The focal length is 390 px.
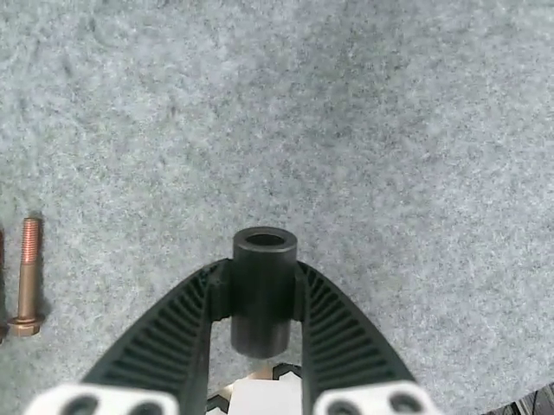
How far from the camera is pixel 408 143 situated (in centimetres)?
25.3

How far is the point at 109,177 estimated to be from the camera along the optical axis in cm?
25.4

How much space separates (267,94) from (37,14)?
0.153 meters

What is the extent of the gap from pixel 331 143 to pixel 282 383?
0.162 m

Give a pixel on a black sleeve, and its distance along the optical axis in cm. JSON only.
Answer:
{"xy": [264, 251], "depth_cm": 11.6}

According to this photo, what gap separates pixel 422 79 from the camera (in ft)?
0.820

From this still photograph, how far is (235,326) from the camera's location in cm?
12.7

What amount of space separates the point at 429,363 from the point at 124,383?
0.237 metres

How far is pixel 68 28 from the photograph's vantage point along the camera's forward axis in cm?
24.6

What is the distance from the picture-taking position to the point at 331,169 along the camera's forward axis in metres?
0.254

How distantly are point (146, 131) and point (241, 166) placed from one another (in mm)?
65

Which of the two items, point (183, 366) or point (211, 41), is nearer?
point (183, 366)

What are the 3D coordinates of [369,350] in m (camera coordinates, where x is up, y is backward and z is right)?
(-0.033, -0.090, 0.019)

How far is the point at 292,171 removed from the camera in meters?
0.254

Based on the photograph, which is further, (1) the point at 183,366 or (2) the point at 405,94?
(2) the point at 405,94

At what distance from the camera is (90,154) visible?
0.252 m

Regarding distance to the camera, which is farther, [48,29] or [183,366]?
[48,29]

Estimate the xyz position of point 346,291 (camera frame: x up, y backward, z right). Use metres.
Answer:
(-0.056, -0.261, 0.041)
